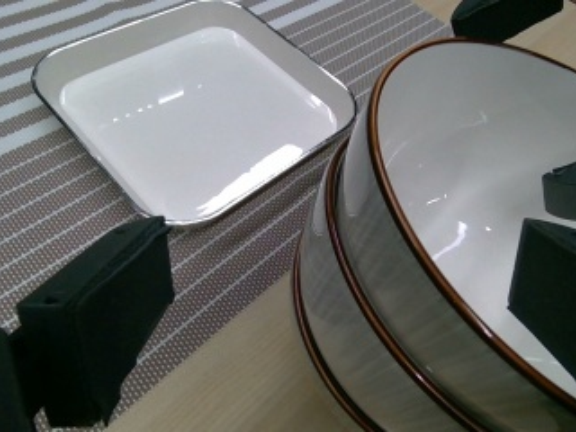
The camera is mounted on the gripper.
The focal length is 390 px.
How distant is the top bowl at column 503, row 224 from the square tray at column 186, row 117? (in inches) I'd say 7.4in.
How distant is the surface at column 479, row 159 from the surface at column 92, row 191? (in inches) I'd say 7.5in.
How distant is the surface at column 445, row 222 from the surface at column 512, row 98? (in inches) I'd say 2.0in.
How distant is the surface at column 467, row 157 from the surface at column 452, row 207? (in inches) I'd say 0.8in.
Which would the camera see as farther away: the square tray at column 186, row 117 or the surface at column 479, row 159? It's the square tray at column 186, row 117.
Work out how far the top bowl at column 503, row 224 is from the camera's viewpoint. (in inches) Around 6.0in.
